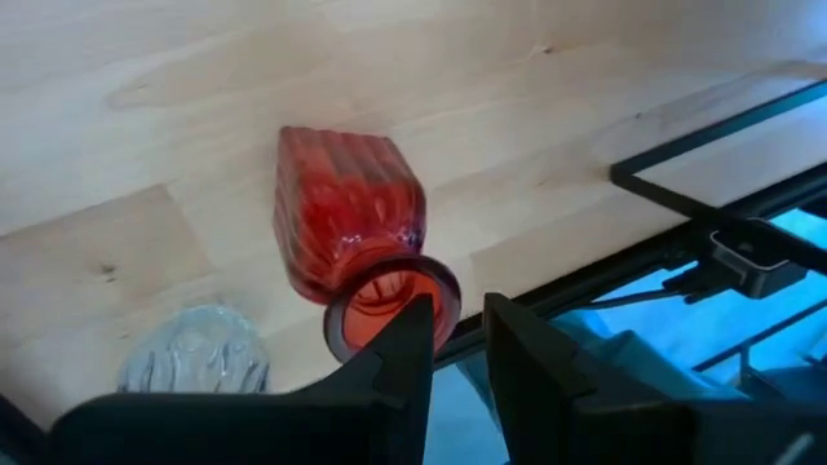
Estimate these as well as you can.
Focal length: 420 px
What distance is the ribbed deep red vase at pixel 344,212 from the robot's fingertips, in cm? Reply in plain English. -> Measured at the fingertips, my distance to the ribbed deep red vase at pixel 344,212 is 4.7 centimeters.
